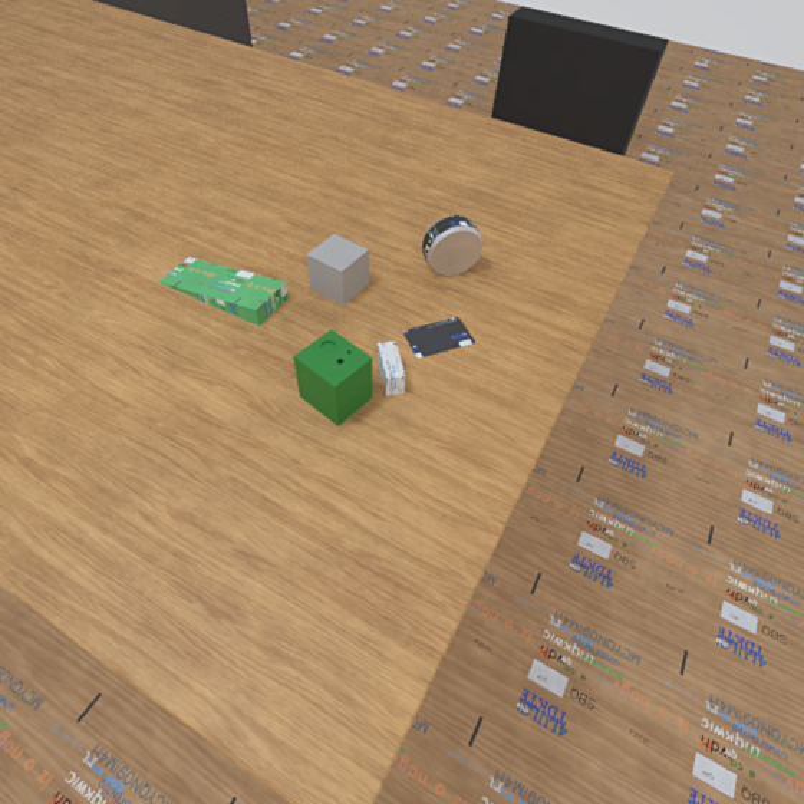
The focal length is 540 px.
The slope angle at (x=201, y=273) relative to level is 9 degrees.
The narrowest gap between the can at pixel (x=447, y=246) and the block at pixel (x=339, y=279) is 8.3 cm.
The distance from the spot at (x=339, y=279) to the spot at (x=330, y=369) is 18.8 cm.
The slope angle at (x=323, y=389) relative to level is 89 degrees.
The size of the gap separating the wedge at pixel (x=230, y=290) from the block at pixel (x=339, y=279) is 3.6 cm.
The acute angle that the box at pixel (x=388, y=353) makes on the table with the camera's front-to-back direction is 16 degrees.
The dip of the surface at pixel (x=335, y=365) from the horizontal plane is 3 degrees.
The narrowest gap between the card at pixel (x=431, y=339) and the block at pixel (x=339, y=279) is 9.5 cm.
